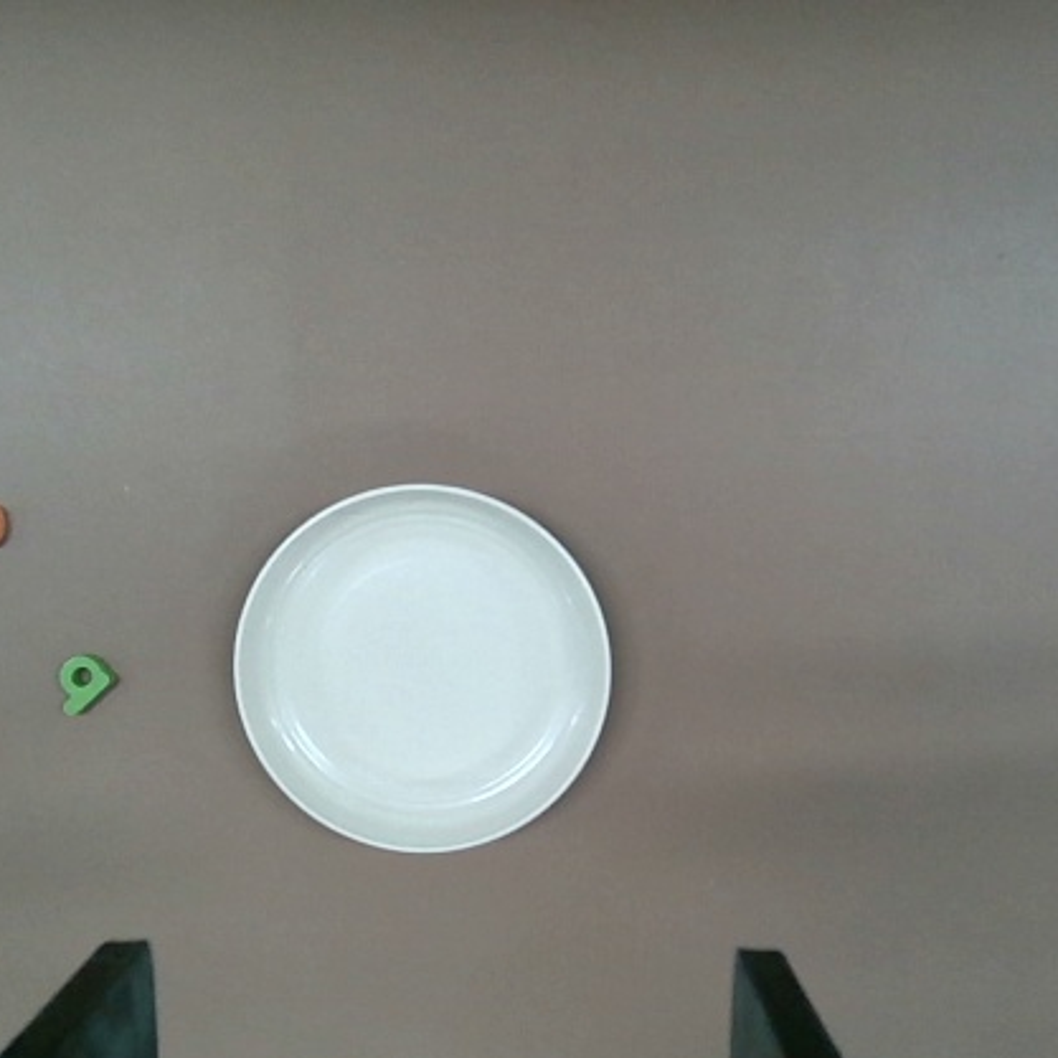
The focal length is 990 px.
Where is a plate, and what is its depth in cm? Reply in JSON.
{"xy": [422, 653], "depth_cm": 53.8}
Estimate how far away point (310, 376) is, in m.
0.518
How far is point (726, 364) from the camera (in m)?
0.521
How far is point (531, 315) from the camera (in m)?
0.515
